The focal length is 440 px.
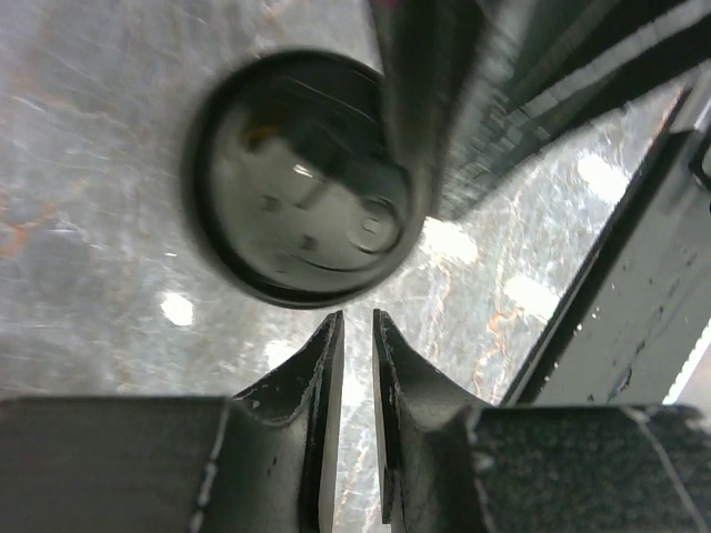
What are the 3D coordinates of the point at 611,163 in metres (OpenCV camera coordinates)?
(0.173, -0.072, 0.300)

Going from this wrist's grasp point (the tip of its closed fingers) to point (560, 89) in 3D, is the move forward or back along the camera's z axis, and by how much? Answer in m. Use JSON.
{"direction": "back", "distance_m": 0.060}

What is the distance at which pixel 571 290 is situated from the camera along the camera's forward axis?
1.013ft

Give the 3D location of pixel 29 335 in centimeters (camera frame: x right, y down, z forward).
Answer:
(-16.3, 3.3, 21.1)

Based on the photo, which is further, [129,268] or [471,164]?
[129,268]

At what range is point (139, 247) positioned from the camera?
219 mm

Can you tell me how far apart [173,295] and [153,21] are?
13.4 cm

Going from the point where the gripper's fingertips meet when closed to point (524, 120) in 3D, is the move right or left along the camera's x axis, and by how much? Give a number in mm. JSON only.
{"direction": "right", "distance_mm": 38}

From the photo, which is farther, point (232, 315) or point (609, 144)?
point (609, 144)

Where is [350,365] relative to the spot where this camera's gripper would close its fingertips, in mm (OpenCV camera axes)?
(-5, 41, 116)

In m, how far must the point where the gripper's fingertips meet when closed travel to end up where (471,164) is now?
0.07

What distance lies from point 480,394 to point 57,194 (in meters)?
0.27

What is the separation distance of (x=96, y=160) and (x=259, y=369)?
136 mm

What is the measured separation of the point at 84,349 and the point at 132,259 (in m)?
0.05

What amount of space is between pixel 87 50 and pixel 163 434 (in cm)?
23.2

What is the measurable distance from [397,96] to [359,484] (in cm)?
25.1

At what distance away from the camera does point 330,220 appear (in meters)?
0.14

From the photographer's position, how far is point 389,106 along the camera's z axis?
115mm

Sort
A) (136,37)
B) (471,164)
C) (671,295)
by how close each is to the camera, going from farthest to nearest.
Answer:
(671,295), (136,37), (471,164)

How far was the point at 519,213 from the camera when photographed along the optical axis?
0.28 meters

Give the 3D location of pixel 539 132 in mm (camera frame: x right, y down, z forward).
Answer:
(42, -32, 102)

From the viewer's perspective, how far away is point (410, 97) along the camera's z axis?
0.347 ft

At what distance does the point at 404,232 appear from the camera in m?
0.14

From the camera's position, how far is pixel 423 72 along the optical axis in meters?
0.09

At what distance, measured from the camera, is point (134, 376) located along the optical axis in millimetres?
229

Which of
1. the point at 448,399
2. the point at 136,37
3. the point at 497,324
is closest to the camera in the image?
the point at 448,399

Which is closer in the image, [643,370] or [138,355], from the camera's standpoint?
[138,355]
